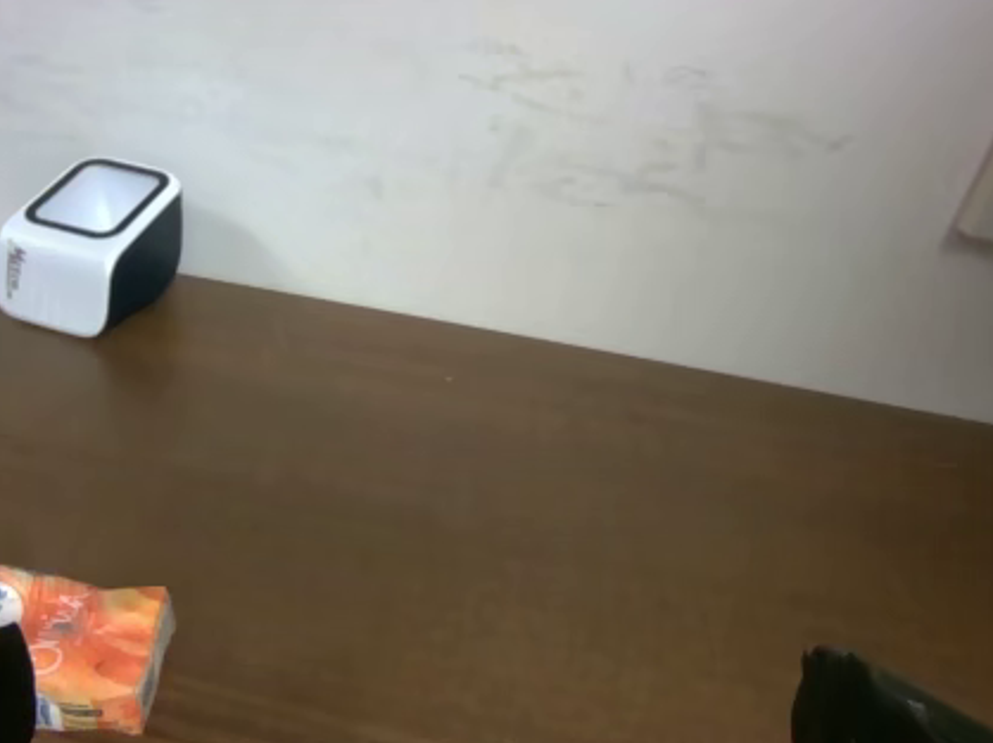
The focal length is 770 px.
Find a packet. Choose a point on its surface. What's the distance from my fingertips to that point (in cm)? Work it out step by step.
Where the fingertips would meet: at (393, 686), depth: about 9.5 cm
Packet: at (98, 632), depth: about 27.4 cm
Forward = object depth - fingertip depth = 27.4 - 9.5 = 17.9 cm
Right of the fingertips: about -10.6 cm
Down from the fingertips: about 4.7 cm
Distance = sqrt(forward^2 + right^2 + down^2) = sqrt(17.9^2 + (-10.6)^2 + 4.7^2) = 21.3 cm
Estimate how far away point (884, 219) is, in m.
0.552
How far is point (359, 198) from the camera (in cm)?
59.4
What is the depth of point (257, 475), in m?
0.414
